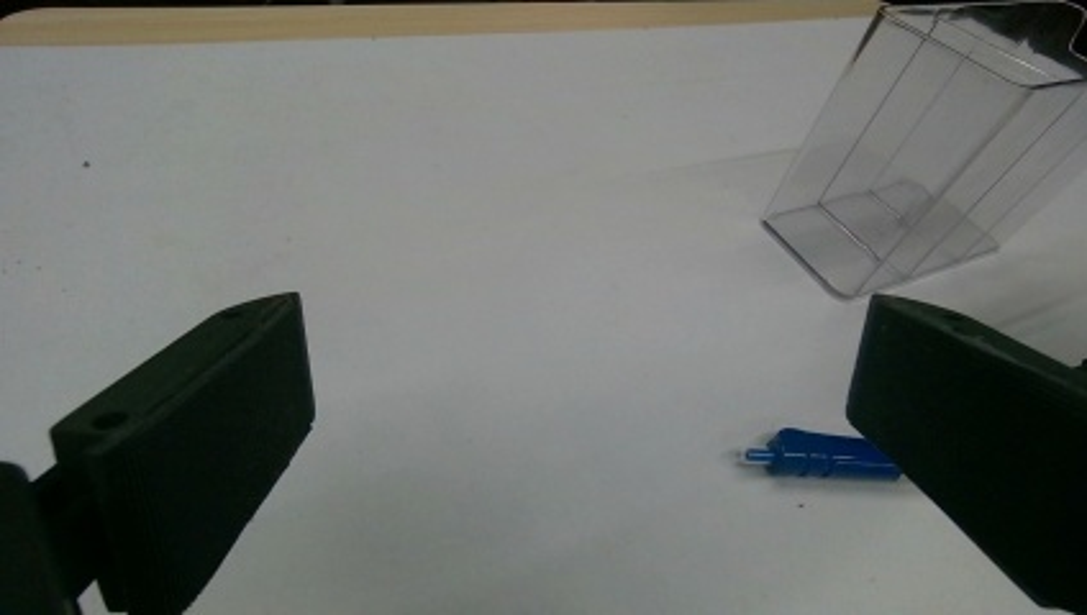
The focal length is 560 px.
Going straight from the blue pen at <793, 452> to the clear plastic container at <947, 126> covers 12.6 centimeters.
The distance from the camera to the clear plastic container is 19.3 centimeters.
